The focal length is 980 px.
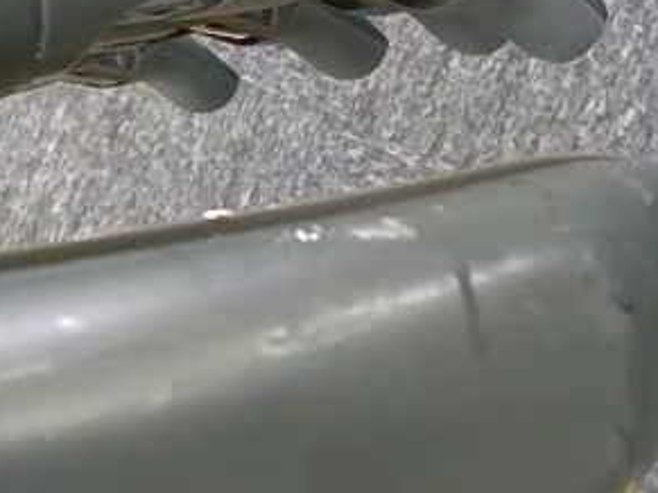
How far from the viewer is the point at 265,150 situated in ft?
2.78

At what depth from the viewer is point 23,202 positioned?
952 millimetres

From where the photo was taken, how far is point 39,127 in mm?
966

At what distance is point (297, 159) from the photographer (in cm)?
82.8

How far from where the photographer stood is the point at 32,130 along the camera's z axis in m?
0.97

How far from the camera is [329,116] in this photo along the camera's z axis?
0.82m
